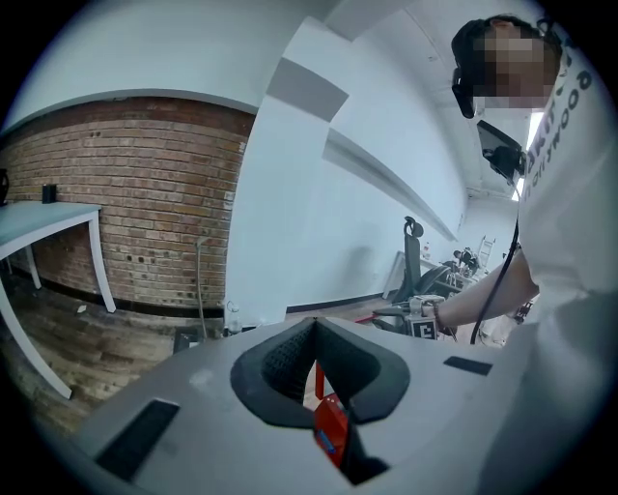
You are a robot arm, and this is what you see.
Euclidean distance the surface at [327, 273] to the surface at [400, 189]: 128 cm
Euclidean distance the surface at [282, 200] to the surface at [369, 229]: 102 cm
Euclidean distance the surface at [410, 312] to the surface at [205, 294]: 118 cm
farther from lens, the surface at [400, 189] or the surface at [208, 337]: the surface at [400, 189]
